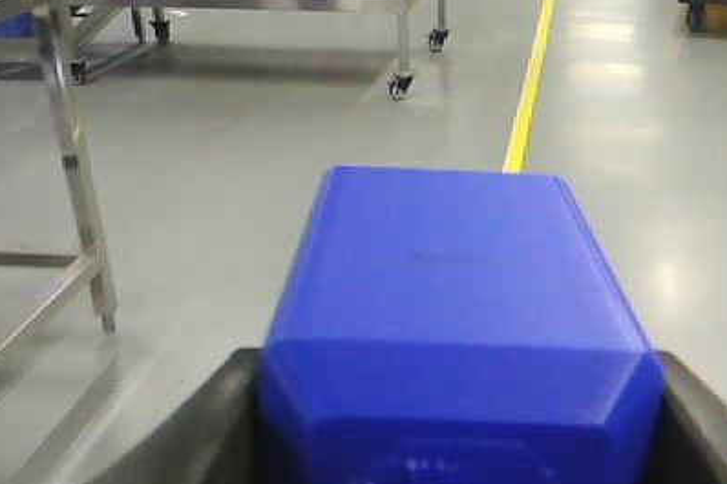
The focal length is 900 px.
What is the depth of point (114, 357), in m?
1.96
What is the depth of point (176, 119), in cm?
338.2
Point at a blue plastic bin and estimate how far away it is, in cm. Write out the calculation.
Position in the image: (461, 369)
Edge pixels: (262, 412), (656, 412)
Span in pixels = 656 − 262 = 394 px
Actual span ≈ 4.4 cm
Depth = focal length × actual span / span in pixels = 900 × 4.4 / 394 = 10.1 cm
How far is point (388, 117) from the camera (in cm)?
336.1
